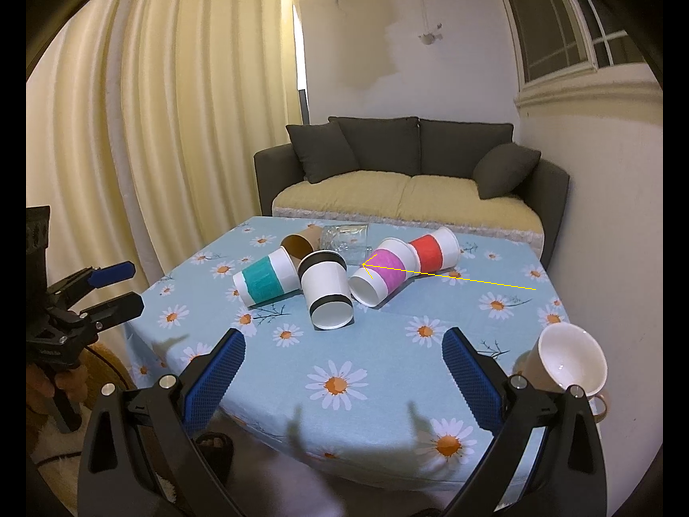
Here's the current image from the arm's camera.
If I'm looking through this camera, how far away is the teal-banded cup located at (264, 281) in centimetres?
33.9
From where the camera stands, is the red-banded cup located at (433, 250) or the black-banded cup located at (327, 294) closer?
black-banded cup
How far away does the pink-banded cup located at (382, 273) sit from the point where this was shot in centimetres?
32.5
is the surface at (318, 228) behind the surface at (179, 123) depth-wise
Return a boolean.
False
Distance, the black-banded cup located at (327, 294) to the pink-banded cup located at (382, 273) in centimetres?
8.3
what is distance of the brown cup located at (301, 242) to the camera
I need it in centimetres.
45.2
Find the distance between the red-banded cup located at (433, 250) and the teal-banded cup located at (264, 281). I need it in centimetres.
26.3
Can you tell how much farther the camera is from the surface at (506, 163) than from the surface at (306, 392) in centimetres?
53.1
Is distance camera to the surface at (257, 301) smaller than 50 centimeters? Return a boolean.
True
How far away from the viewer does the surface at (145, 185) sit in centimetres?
68.0
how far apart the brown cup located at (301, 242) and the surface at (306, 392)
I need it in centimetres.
28.5
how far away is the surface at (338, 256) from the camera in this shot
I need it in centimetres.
34.9
